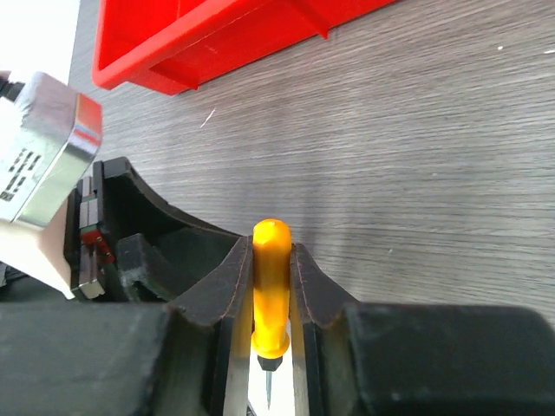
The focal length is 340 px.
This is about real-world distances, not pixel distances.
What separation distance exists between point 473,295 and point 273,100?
0.629 feet

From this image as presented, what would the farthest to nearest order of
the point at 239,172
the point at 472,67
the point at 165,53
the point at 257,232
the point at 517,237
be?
the point at 239,172, the point at 165,53, the point at 472,67, the point at 517,237, the point at 257,232

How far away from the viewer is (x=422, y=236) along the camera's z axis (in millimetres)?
184

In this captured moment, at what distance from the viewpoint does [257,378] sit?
0.807 feet

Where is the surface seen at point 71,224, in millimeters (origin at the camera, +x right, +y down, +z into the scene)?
(-90, 7, 146)

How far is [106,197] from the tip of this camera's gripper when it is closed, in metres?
0.087

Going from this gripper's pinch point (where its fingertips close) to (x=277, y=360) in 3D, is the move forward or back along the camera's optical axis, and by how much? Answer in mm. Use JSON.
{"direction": "forward", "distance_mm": 19}

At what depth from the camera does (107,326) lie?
3.2cm

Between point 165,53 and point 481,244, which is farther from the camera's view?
point 165,53

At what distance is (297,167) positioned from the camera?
9.65 inches

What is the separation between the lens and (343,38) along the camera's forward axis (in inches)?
9.12

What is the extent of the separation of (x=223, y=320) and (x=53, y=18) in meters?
0.789

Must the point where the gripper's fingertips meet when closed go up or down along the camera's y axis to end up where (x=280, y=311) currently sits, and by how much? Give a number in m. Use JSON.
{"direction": "down", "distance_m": 0.027}

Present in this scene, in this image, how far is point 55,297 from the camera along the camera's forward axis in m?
0.150

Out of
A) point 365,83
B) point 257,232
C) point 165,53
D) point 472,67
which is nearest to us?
point 257,232

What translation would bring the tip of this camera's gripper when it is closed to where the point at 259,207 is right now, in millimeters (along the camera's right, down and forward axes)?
(-12, -18, 115)

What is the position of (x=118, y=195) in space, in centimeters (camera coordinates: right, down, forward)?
(-8.4, -0.6, 17.7)

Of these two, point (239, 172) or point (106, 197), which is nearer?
point (106, 197)

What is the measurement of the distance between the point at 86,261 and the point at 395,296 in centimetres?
15.6

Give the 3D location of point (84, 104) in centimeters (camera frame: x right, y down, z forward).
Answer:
(-7.1, -3.8, 12.2)

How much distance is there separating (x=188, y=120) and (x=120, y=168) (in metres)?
0.177

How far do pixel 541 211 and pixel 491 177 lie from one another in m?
0.026

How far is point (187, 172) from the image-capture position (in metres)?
0.330

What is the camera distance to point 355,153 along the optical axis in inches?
8.52

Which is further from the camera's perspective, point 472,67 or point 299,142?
point 299,142

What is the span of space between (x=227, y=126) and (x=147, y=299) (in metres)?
0.195

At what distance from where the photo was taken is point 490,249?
16.3 centimetres
